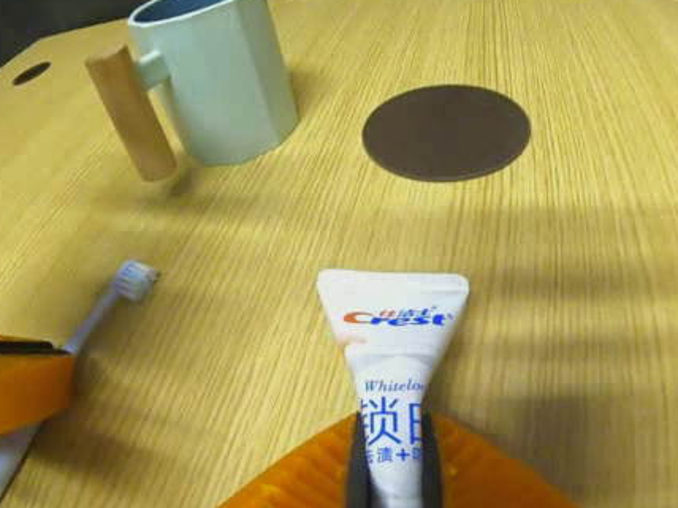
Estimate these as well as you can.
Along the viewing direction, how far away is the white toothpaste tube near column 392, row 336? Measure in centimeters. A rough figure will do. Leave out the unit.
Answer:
16
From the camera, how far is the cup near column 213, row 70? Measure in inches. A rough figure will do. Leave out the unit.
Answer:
9
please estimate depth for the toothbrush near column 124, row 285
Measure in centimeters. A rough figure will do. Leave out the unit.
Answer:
22
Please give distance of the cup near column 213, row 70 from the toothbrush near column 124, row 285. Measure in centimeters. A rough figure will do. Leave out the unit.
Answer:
12
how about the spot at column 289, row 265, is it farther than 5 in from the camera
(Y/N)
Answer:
Y.
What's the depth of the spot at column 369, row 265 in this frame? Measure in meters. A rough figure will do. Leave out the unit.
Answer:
0.21
